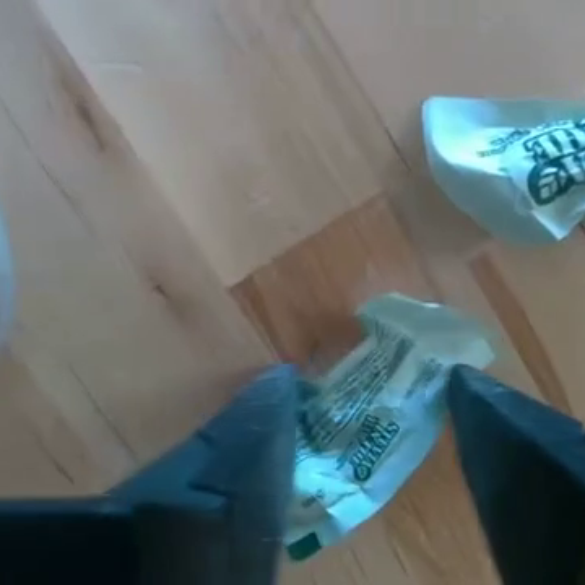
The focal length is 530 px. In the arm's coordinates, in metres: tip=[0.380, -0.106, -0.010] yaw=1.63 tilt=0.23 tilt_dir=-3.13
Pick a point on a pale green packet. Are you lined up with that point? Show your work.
Pale green packet: pixel (371, 423)
Going straight down, the gripper lands at: (379, 384)
Gap right in the image ≈ -0.002 m
Gap up in the image ≈ -0.003 m
Image right, in the arm's axes = (cos(yaw), sin(yaw)) = (cos(1.63), sin(1.63)) = (-0.059, 0.998)
Image up, in the arm's axes = (-sin(yaw), cos(yaw)) = (-0.998, -0.059)
Move = gap right × image right + gap up × image up = -0.002 × (-0.059, 0.998) + (-0.003) × (-0.998, -0.059) = (0.003, -0.002) m
Target = tip + move = (0.380, -0.106) + (0.003, -0.002) = (0.383, -0.108) m
Length of the move = √(0.003² + (-0.002)²) = 0.004 m
Lined up (within 0.02 m)? 0.004 < 0.02, so yes
